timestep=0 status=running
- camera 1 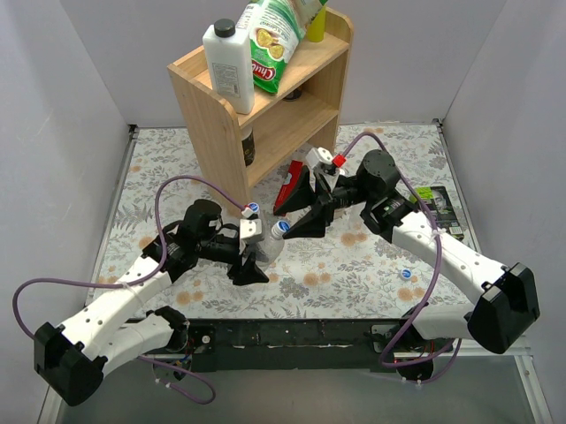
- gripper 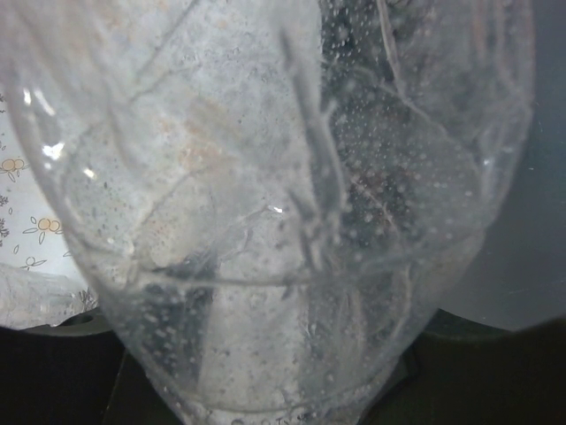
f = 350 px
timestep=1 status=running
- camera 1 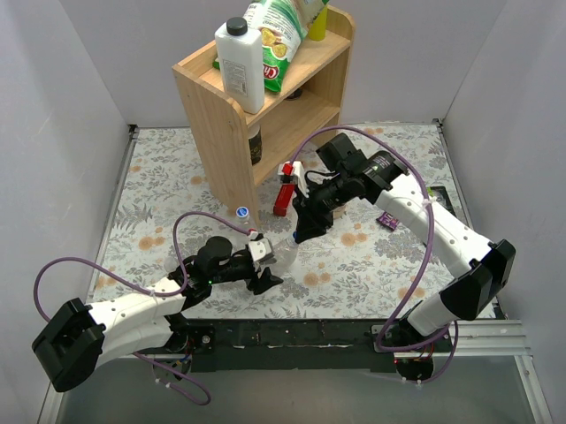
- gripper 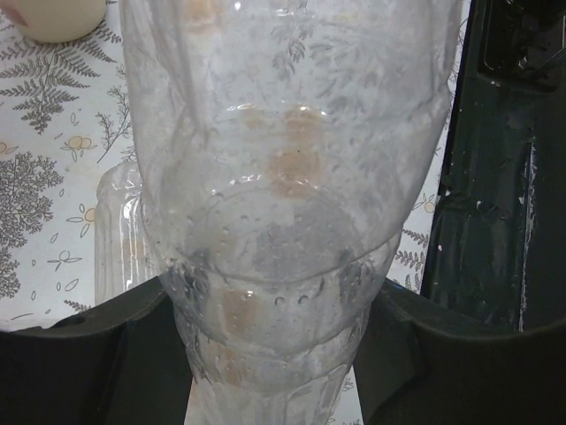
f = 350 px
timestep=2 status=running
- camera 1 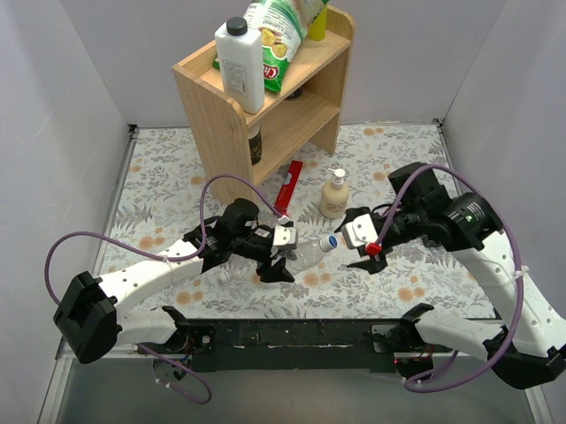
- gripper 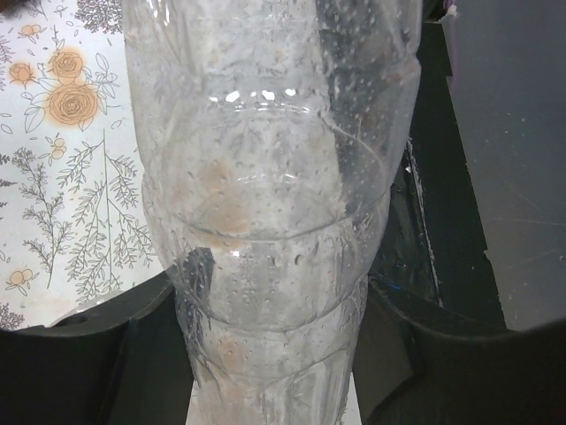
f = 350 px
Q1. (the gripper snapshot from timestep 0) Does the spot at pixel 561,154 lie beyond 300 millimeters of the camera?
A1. Yes.

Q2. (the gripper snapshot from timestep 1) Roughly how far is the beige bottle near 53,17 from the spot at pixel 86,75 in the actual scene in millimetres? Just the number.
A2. 44

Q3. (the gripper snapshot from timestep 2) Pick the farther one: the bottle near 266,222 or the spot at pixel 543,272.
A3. spot at pixel 543,272

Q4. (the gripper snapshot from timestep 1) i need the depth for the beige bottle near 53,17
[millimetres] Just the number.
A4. 260

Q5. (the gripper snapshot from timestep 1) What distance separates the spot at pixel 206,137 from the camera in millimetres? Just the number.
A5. 70

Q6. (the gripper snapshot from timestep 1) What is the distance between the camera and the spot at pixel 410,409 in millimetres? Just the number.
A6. 76

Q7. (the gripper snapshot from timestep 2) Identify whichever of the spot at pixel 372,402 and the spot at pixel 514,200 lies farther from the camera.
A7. spot at pixel 514,200

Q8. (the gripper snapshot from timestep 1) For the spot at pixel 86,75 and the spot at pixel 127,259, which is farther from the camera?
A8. spot at pixel 86,75

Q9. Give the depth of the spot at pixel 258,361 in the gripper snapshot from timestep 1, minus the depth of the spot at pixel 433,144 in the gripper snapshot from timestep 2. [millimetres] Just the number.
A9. -243

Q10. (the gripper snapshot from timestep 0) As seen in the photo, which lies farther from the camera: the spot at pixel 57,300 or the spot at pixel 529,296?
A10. spot at pixel 529,296

